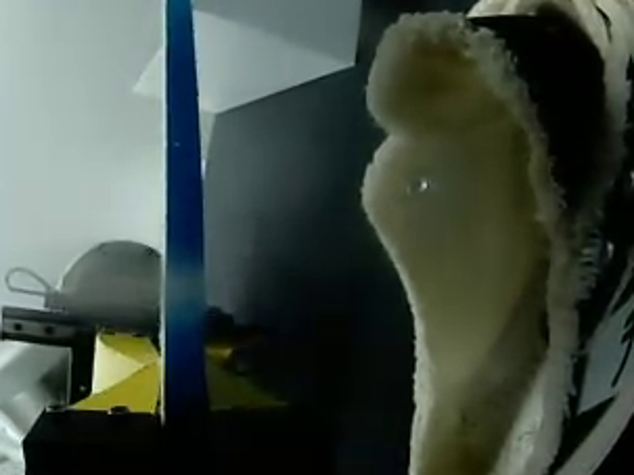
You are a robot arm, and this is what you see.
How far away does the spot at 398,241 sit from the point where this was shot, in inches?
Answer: approximately 5.7in
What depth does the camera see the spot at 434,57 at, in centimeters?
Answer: approximately 9.4cm
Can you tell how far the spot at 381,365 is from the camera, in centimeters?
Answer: approximately 26.6cm
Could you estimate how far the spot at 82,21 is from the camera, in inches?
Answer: approximately 47.6in
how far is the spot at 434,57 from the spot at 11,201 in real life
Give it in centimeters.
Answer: approximately 152.4cm
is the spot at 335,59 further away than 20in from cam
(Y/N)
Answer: N
